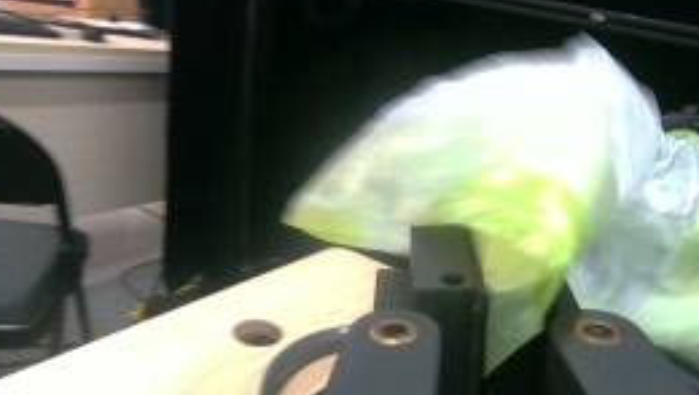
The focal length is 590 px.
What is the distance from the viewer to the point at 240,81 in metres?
1.594

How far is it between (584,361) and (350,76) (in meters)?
1.540

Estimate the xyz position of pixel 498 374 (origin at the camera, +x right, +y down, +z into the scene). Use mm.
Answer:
(22, 27, 85)

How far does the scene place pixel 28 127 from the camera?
1524 millimetres

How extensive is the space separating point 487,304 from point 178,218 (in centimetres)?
163.5

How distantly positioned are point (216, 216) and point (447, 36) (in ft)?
2.704

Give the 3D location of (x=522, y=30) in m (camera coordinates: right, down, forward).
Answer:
(0.387, -0.371, 1.267)

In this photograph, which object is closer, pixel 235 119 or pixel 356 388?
pixel 356 388

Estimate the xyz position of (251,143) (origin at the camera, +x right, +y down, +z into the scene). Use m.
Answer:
(-0.269, -0.151, 1.672)

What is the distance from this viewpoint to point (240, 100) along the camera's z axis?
161.1 cm

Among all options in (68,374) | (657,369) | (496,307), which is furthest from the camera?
(68,374)

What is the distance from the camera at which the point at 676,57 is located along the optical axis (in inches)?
42.92

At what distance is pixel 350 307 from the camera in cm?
67.6

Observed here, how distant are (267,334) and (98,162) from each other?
1.279 m

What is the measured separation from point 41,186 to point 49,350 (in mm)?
314

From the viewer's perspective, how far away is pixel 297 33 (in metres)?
1.631

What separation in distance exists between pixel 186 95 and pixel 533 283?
59.98 inches

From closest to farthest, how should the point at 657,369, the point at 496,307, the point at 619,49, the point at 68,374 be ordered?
the point at 657,369, the point at 496,307, the point at 68,374, the point at 619,49

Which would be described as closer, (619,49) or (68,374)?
(68,374)

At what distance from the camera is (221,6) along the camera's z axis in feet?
4.896

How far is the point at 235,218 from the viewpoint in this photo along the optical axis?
174.5 cm

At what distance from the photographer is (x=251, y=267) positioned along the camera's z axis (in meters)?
1.834

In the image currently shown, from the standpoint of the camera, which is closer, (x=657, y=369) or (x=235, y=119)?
(x=657, y=369)
